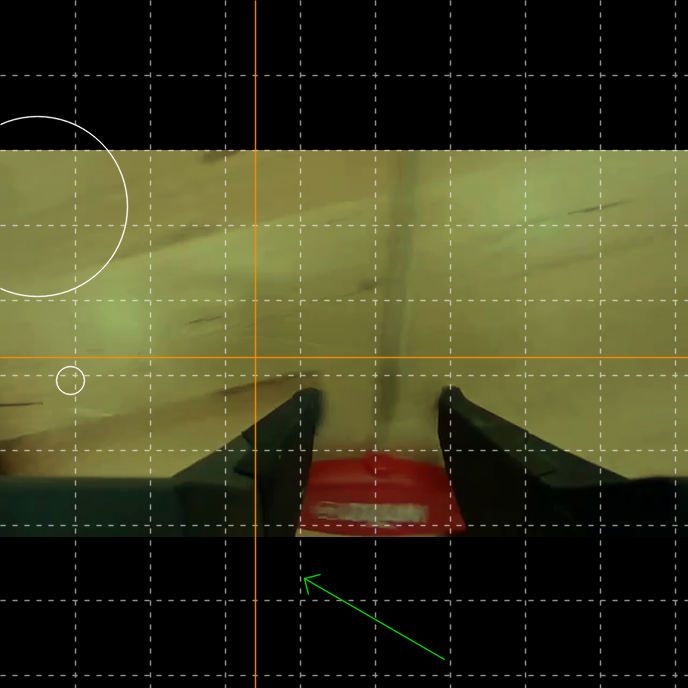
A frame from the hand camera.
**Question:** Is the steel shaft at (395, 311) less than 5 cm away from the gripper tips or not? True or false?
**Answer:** True.

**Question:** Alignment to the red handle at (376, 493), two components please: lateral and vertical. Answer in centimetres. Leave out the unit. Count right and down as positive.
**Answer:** (0, 2)

